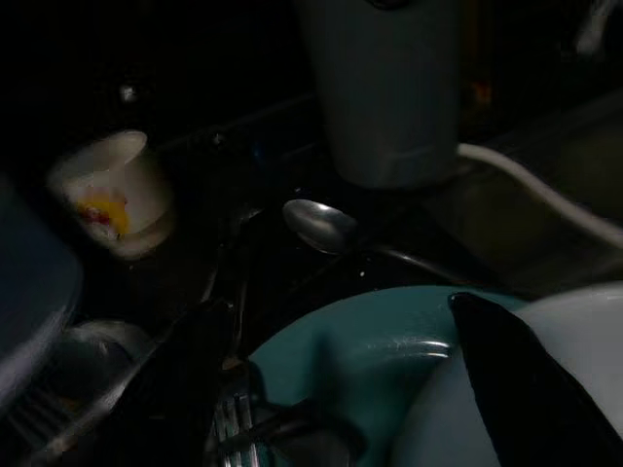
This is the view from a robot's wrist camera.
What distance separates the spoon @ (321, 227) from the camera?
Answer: The depth is 29.5 centimeters.
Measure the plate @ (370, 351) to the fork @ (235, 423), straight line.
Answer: Roughly 7.9 centimeters in a straight line.
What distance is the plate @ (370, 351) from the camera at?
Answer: That's 21.6 centimeters.
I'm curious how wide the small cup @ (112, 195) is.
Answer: Looks like 7.3 centimeters.
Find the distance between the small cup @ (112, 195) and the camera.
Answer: Somewhere near 30.4 centimeters.
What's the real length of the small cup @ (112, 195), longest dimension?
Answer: Somewhere around 11.0 centimeters.
